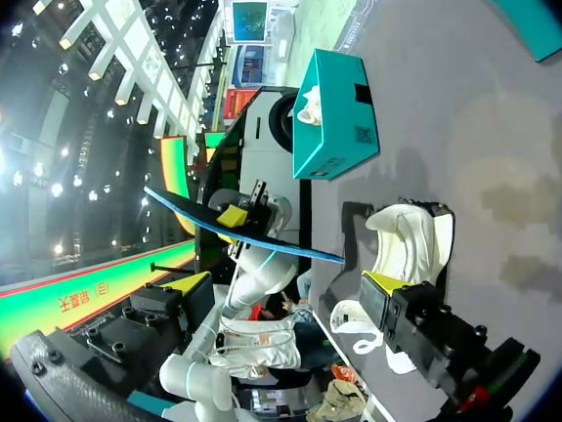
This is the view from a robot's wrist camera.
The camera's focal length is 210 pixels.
The actual distance between the spot at pixel (204, 139) and the spot at pixel (430, 159) is close to 730.7 cm.
The z-distance from the camera to the spot at pixel (144, 116) is 533.5 cm.
Comparing how far the spot at pixel (376, 227) and the spot at pixel (371, 359) are from the camera, the farther is the spot at pixel (371, 359).
